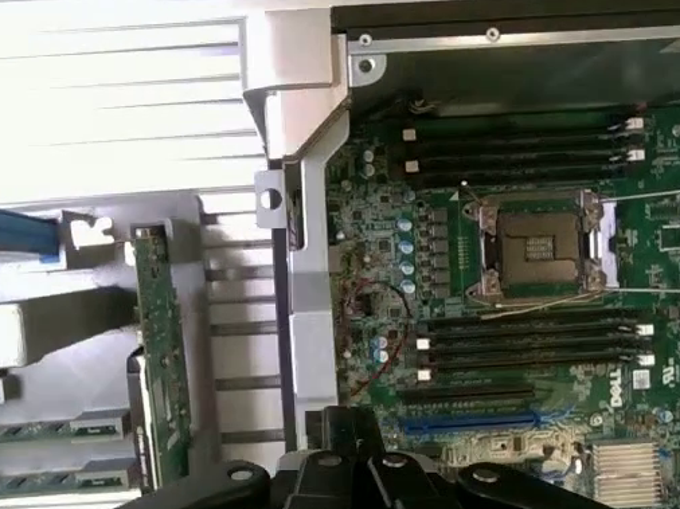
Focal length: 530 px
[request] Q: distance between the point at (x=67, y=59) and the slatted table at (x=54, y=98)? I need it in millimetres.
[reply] 29 millimeters
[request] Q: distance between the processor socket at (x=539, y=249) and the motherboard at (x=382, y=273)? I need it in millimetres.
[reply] 109 millimeters
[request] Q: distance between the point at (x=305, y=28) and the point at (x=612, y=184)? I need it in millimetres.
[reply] 263 millimeters
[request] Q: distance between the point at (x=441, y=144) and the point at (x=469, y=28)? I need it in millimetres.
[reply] 147 millimeters
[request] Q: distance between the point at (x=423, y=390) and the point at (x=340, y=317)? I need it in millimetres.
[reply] 76 millimeters
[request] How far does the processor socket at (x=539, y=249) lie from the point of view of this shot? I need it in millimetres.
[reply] 369 millimeters
